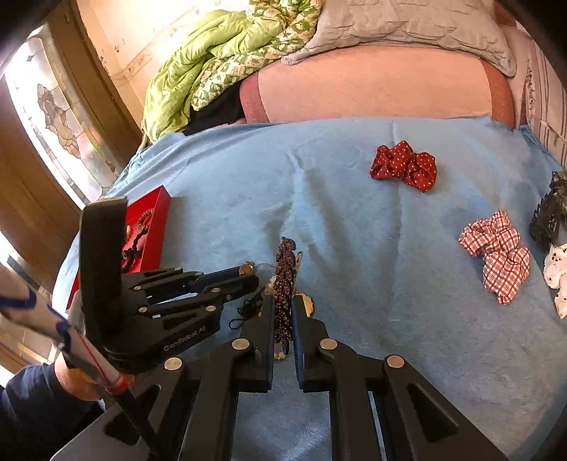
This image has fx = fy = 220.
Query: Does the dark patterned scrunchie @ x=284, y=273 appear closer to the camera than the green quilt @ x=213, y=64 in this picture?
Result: yes
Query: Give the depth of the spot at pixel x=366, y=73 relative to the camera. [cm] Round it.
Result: 36 centimeters
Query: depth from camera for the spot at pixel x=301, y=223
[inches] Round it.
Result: 10 inches
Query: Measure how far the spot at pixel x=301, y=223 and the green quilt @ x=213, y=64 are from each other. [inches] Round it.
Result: 27 inches
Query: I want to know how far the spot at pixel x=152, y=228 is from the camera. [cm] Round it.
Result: 30 centimeters
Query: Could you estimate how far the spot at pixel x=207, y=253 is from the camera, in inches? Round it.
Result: 11 inches
